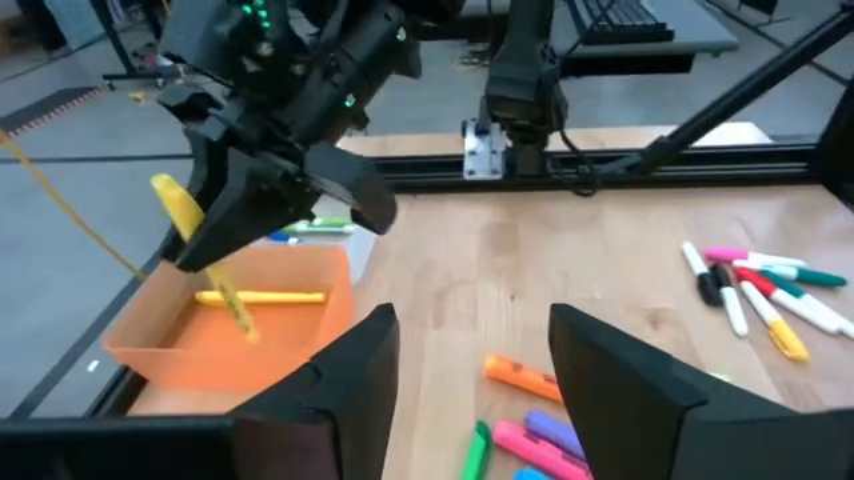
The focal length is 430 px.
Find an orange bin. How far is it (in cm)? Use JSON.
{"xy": [176, 339], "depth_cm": 41.7}
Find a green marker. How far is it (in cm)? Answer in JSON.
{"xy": [482, 439], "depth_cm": 32.0}
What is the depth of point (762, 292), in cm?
40.2
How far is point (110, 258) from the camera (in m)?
1.961
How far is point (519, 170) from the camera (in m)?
0.568
